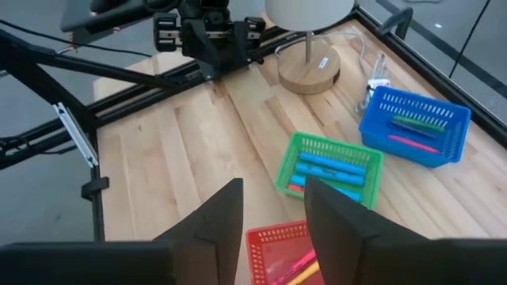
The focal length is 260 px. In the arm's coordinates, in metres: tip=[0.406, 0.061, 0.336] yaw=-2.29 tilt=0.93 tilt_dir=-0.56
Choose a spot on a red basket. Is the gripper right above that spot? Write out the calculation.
Red basket: at (282, 253)
Going straight down, the gripper lands at: (302, 270)
Gap right in the image ≈ -0.029 m
Gap up in the image ≈ 0.026 m
Image right, in the arm's axes = (cos(yaw), sin(yaw)) = (cos(-2.29), sin(-2.29)) = (-0.659, -0.752)
Image up, in the arm's axes = (-sin(yaw), cos(yaw)) = (0.752, -0.659)
Move = gap right × image right + gap up × image up = -0.029 × (-0.659, -0.752) + 0.026 × (0.752, -0.659) = (0.039, 0.005) m
New position = tip + move = (0.406, 0.061) + (0.039, 0.005) = (0.445, 0.066) m
Distance to move = √(0.039² + 0.005²) = 0.039 m
Lined up (within 0.02 m)? 0.039 ≥ 0.02, so no
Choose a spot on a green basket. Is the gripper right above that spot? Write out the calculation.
Green basket: at (329, 165)
Going straight down, the gripper lands at: (302, 270)
Gap right in the image ≈ 0.064 m
Gap up in the image ≈ 0.171 m
Image right, in the arm's axes = (cos(yaw), sin(yaw)) = (cos(-2.29), sin(-2.29)) = (-0.659, -0.752)
Image up, in the arm's axes = (-sin(yaw), cos(yaw)) = (0.752, -0.659)
Move = gap right × image right + gap up × image up = 0.064 × (-0.659, -0.752) + 0.171 × (0.752, -0.659) = (0.086, -0.161) m
New position = tip + move = (0.406, 0.061) + (0.086, -0.161) = (0.492, -0.100) m
Distance to move = √(0.086² + (-0.161)²) = 0.183 m
Lined up (within 0.02 m)? 0.183 ≥ 0.02, so no
